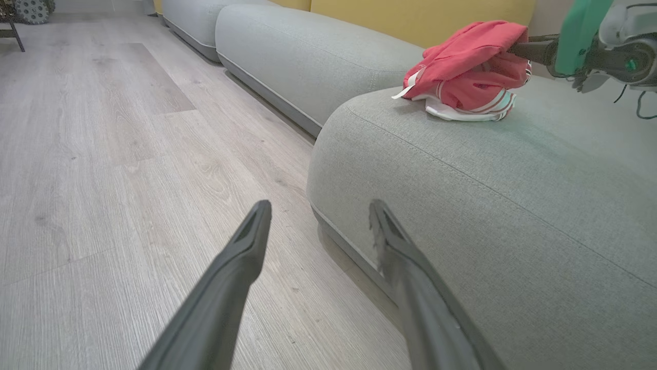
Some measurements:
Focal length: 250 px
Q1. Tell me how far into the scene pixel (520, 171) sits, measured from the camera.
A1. I'd say 31.5 centimetres.

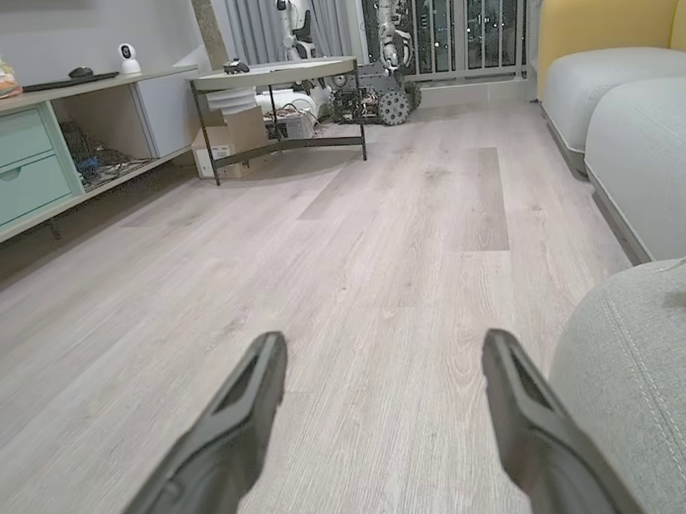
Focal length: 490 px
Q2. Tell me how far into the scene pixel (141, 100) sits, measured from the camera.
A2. I'd say 215.6 centimetres.

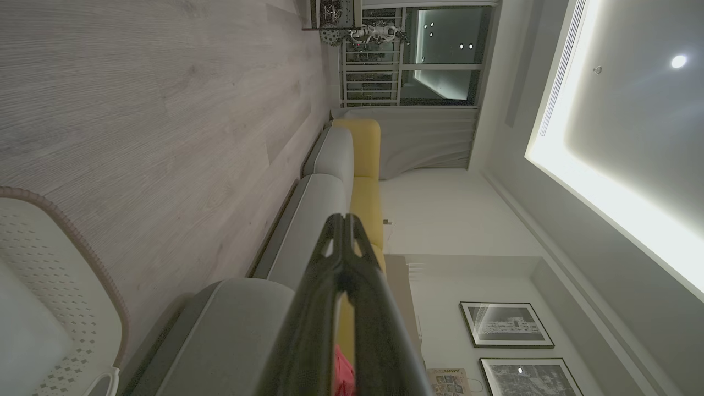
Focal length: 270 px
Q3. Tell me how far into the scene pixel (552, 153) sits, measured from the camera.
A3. I'd say 295.5 centimetres.

